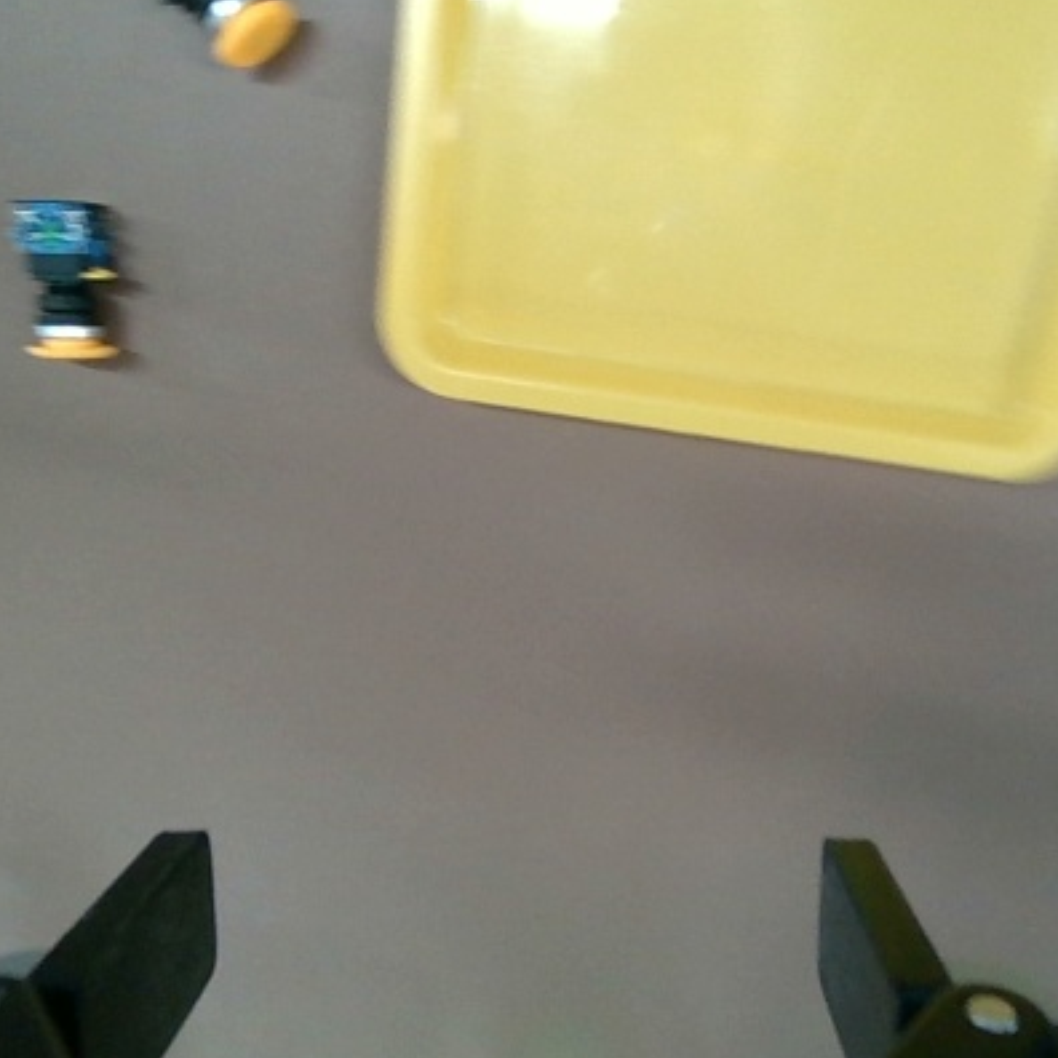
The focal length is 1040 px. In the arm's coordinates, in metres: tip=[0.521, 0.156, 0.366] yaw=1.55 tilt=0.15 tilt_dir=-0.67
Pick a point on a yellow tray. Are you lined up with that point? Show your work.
Yellow tray: at (786, 134)
Spot straight below the gripper: (632, 435)
Gap right in the image: about 0.071 m
Gap up in the image: about 0.143 m
Image right, in the arm's axes = (cos(yaw), sin(yaw)) = (cos(1.55), sin(1.55)) = (0.021, 1.000)
Image up, in the arm's axes = (-sin(yaw), cos(yaw)) = (-1.000, 0.021)
Move = gap right * image right + gap up * image up = 0.071 * (0.021, 1.000) + 0.143 * (-1.000, 0.021) = (-0.142, 0.074) m
Goal = tip + move = (0.521, 0.156) + (-0.142, 0.074) = (0.379, 0.230) m
Distance to move = sqrt((-0.142)^2 + 0.074^2) = 0.160 m
Lined up (within 0.02 m)? 0.160 >= 0.02, so no
